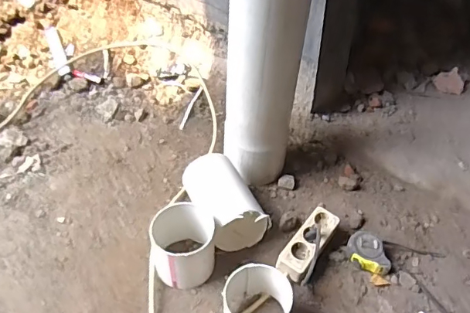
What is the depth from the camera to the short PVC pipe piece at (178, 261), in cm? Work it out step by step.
Edge pixels: (181, 202), (181, 289)
Physical size parallel to the image plane ≈ 16.5 cm
Apparent size = 289 − 202 = 87 px
Focal length ≈ 480 px
Distance = focal length × physical size ÷ apparent size = 480 × 16.5 ÷ 87 = 91.0 cm
